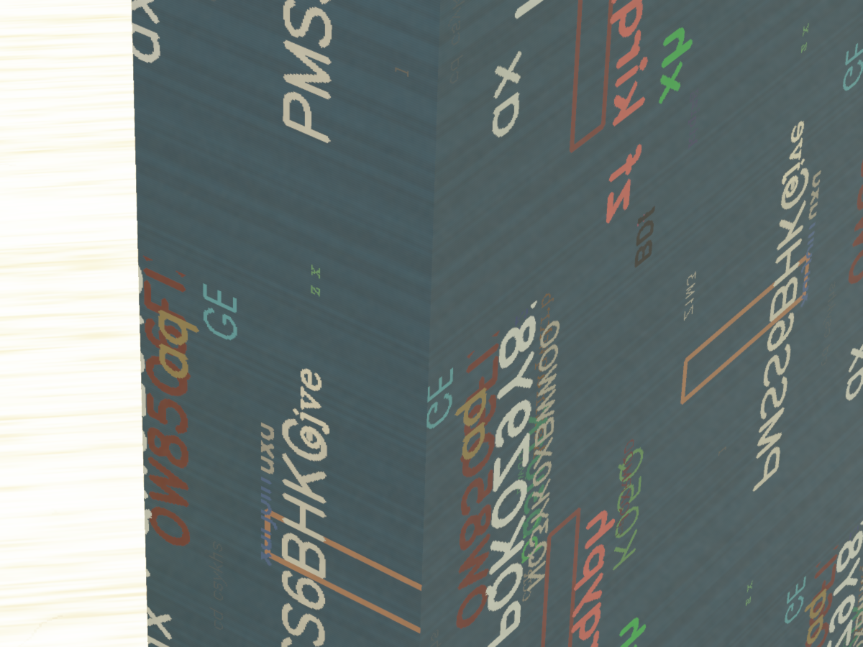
**Question:** For this image, determine the depth of the surface at 596,646. Reply in plain English.
**Answer:** In this image, the depth of the surface at 596,646 is roughly 57.7 cm.

**Question:** Checking: how far is the surface at 400,98 from my camera right now? Reply in plain English.
**Answer:** In camera coordinates, the surface at 400,98 has a depth of 47.5 cm.

**Question:** Is the surface at 218,519 less than 74 cm out from the lens? Return a boolean.
**Answer:** True

**Question:** For this image, determine the depth of the surface at 543,272. Reply in plain English.
**Answer:** In camera coordinates, the surface at 543,272 has a depth of 51.4 cm.

